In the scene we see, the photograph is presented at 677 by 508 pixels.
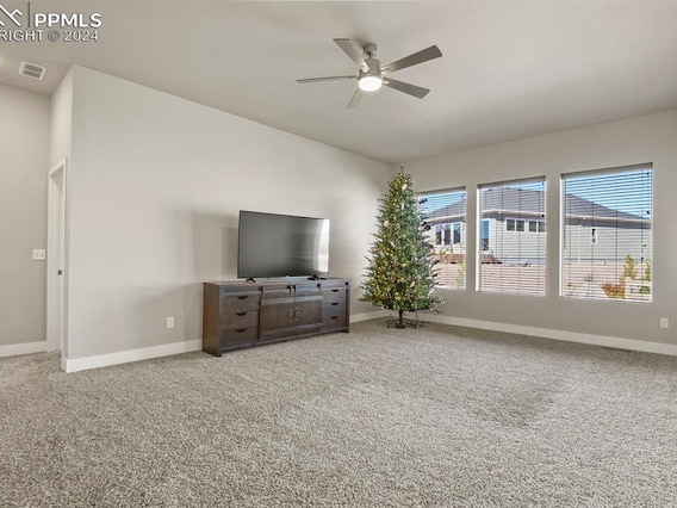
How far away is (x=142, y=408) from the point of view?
2724 millimetres

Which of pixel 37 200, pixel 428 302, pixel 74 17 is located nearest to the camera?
pixel 74 17

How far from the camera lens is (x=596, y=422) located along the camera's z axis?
2.62 m

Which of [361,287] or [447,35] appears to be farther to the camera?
[361,287]

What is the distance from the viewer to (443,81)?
3887 mm

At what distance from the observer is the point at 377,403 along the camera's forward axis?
2881 mm

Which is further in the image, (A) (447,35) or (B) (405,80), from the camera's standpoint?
(B) (405,80)

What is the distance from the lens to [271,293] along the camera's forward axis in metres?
4.65

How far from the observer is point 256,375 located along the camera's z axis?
3530 millimetres

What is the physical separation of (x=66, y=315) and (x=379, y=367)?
3.06 m

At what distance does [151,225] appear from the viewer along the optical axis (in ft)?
13.6

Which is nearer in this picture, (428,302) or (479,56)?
(479,56)

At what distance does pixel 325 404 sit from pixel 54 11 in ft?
11.6

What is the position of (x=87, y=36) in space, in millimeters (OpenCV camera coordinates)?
(-2070, -1794, 3130)

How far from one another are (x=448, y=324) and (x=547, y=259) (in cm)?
181

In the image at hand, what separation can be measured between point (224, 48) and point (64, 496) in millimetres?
3306

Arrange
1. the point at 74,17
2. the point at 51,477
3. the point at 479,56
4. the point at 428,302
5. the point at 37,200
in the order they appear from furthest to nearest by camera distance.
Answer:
the point at 428,302, the point at 37,200, the point at 479,56, the point at 74,17, the point at 51,477

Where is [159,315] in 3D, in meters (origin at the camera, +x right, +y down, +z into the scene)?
(-1.97, 0.67, 4.17)

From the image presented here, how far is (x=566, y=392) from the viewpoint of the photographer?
3.19m

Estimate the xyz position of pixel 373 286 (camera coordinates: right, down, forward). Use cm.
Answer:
(56, 53, 617)

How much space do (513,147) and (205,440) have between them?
5656 millimetres

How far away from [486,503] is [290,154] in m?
4.84

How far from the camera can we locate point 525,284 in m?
5.73
